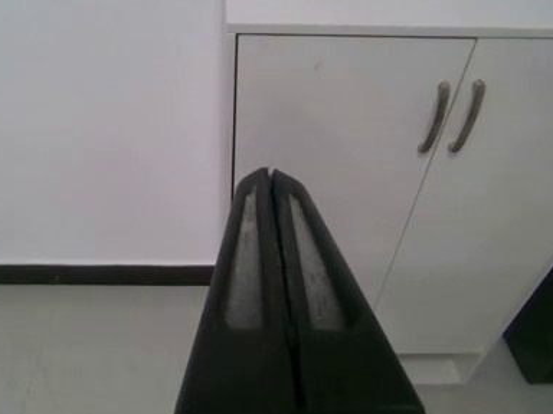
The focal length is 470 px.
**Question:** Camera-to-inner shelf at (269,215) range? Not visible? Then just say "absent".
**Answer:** absent

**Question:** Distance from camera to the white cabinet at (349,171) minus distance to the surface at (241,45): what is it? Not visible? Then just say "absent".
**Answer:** 13.3 cm

